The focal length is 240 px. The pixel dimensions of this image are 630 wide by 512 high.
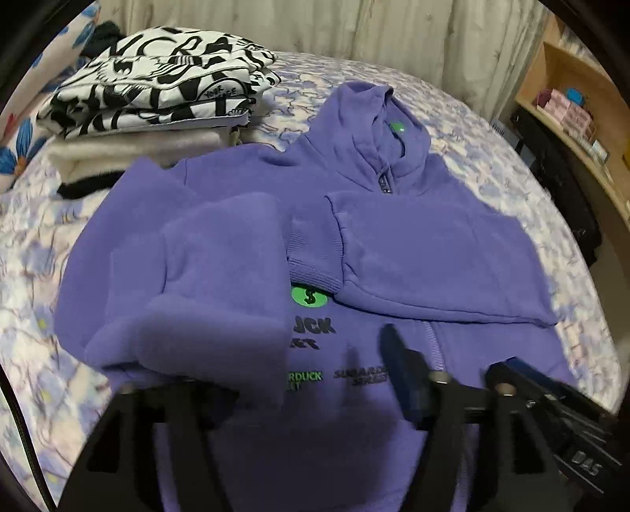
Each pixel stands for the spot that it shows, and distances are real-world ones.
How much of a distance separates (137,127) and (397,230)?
296 millimetres

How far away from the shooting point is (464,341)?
0.177m

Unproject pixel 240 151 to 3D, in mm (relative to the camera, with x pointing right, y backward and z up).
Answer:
(-83, -244, 131)

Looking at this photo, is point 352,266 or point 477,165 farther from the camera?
point 477,165

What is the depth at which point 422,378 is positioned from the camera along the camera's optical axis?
75 mm

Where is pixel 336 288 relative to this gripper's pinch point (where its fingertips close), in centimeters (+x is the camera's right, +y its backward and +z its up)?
(1.8, -5.1, 1.9)

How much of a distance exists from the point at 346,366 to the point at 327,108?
0.382 meters

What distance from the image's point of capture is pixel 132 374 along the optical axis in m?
0.108

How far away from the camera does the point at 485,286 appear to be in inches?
8.19

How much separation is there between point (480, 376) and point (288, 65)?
830mm

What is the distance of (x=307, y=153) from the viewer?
0.875 feet

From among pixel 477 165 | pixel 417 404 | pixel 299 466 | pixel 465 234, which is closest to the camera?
pixel 417 404

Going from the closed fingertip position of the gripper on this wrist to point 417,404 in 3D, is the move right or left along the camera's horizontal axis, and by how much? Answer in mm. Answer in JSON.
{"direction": "right", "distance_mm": 35}

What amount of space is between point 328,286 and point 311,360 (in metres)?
0.058

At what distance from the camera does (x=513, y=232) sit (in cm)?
28.7

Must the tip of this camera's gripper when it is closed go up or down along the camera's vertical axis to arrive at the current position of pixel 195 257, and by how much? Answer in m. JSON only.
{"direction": "up", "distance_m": 0.040}

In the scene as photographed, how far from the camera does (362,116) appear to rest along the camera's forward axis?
0.309 meters

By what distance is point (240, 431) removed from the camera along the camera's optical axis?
11.4cm

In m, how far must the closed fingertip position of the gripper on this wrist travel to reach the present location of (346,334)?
0.044

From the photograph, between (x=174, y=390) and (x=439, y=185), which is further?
(x=439, y=185)

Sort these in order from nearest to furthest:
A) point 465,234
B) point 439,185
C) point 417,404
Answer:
point 417,404
point 465,234
point 439,185

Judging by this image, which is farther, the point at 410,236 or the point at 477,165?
the point at 477,165

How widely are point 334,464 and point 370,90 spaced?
0.512m

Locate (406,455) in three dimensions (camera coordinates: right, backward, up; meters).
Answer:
(0.061, -0.113, -0.123)

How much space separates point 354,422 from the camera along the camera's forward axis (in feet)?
0.419

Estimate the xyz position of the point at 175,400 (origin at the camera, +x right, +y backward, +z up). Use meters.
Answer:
(-0.049, -0.066, -0.047)

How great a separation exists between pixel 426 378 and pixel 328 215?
0.172 metres
